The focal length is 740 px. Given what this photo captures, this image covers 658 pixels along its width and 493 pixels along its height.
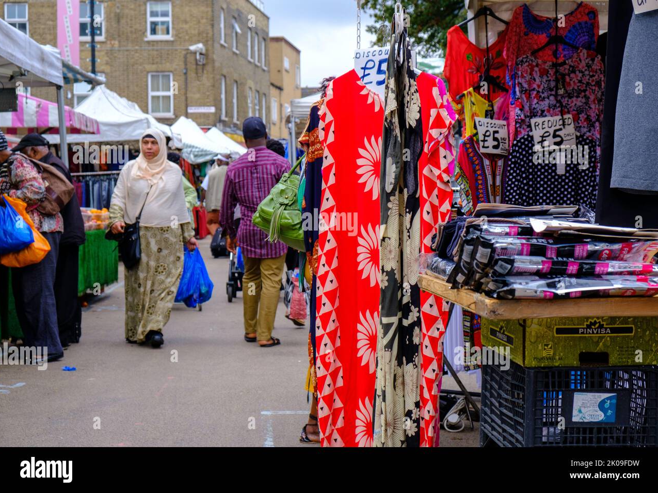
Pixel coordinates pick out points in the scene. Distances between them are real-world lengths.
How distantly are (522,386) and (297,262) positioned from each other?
20.2 feet

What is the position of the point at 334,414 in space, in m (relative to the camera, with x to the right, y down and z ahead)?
(0.03, 0.90, 3.96)

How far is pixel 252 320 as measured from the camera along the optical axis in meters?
8.20

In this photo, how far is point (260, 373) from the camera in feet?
22.0

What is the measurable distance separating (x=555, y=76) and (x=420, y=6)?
45.7 ft

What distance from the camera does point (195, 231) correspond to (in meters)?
22.1

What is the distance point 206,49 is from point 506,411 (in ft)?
112

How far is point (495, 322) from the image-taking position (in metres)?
3.08

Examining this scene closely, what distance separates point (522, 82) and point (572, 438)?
2.41 m

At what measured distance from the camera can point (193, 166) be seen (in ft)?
85.7

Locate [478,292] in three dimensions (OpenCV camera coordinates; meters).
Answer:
(0.52, 0.16, 2.59)

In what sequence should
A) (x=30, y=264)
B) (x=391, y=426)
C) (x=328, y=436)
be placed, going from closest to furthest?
(x=391, y=426)
(x=328, y=436)
(x=30, y=264)

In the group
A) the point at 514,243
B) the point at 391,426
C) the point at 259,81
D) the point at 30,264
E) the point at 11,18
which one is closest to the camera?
the point at 514,243

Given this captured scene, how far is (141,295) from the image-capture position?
25.8 feet

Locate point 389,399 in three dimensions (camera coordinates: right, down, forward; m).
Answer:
(0.26, 0.65, 3.18)

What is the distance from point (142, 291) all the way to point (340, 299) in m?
4.43

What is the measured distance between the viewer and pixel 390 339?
3.18m

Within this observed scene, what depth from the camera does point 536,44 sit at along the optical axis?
4.48 m

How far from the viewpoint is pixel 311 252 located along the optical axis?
4387 mm

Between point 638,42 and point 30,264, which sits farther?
point 30,264

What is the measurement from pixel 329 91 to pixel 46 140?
14.9 feet

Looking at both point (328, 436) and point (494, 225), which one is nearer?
point (494, 225)
